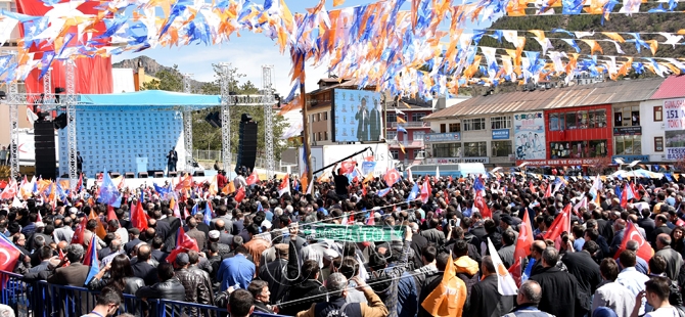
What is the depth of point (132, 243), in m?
8.742
